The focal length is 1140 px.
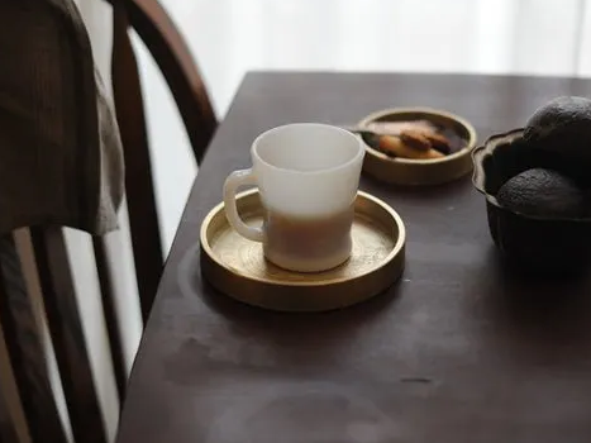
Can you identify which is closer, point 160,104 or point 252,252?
point 252,252

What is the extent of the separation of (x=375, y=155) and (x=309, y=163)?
11cm

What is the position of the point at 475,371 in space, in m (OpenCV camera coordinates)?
(0.12, 0.10, 0.79)

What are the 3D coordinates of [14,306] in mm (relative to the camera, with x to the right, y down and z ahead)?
(-251, 76, 1036)

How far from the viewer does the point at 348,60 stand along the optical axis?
1.60m

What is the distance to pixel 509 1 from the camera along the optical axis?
5.05 feet

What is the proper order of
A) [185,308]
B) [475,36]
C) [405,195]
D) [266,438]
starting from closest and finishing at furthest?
1. [266,438]
2. [185,308]
3. [405,195]
4. [475,36]

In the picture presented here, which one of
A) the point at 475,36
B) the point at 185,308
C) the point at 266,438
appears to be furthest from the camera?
the point at 475,36

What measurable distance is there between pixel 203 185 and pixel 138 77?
0.23 meters

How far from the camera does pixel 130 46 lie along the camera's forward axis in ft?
3.90

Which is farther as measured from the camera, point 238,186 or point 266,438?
point 238,186

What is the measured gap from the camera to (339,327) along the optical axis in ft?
2.74

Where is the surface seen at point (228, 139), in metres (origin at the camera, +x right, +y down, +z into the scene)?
(-0.06, -0.08, 1.11)

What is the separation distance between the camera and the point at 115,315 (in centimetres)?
122

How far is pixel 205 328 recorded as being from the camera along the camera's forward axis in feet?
2.73

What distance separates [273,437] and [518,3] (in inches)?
37.8

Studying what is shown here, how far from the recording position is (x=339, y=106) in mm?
1176

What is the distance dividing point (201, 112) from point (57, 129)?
0.77 ft

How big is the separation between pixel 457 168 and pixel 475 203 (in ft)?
0.16

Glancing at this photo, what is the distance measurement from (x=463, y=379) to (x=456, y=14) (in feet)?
2.91

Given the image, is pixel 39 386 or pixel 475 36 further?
pixel 475 36

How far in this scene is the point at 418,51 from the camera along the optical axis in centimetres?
159

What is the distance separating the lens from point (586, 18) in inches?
60.9
